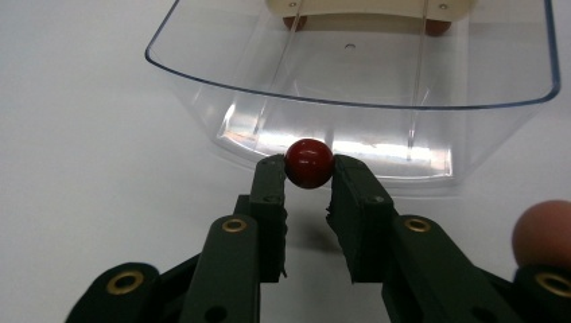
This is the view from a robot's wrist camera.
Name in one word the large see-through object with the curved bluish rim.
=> Container
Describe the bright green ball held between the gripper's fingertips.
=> The ball between the fingertips is dark red, not green.
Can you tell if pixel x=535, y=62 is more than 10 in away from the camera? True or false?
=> False
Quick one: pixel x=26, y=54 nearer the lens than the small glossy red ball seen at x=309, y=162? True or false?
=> False
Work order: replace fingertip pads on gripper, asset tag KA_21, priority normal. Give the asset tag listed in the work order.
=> The asset tag listed is KA_21.
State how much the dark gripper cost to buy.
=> Can't tell from the photo.
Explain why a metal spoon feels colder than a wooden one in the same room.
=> Metal conducts heat away from your hand faster than wood does.
